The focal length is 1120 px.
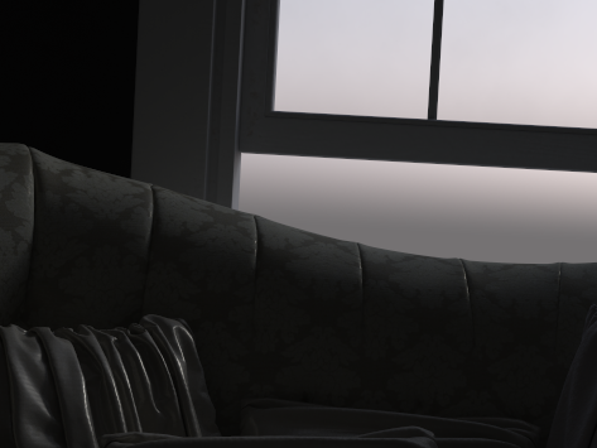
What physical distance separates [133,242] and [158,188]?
198mm

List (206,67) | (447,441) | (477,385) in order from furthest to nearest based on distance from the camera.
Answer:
1. (206,67)
2. (477,385)
3. (447,441)

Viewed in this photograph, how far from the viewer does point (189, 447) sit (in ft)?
5.50

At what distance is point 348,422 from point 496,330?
0.35 m

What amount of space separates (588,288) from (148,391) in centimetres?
87

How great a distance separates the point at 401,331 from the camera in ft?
6.86

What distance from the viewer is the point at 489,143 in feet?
8.84

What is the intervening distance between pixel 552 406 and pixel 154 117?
121 cm

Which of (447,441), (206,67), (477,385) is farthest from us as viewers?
(206,67)

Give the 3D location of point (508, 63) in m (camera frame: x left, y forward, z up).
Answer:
(-0.51, 2.72, 0.39)

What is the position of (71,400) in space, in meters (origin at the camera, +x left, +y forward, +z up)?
(0.35, 1.77, -0.28)

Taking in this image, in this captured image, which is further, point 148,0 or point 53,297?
point 148,0

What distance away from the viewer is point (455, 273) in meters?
2.19

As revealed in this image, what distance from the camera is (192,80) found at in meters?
2.69

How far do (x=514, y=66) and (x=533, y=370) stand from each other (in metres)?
0.94

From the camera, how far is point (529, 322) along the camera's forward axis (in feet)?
6.87

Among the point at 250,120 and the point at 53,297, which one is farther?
the point at 250,120

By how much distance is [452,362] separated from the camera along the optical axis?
2.06m

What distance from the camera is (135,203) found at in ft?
7.17

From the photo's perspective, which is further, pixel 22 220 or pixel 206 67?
pixel 206 67

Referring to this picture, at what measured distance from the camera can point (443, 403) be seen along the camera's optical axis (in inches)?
80.5

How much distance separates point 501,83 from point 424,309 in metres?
0.83

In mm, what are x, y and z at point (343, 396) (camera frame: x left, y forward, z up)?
(-84, 2052, -319)
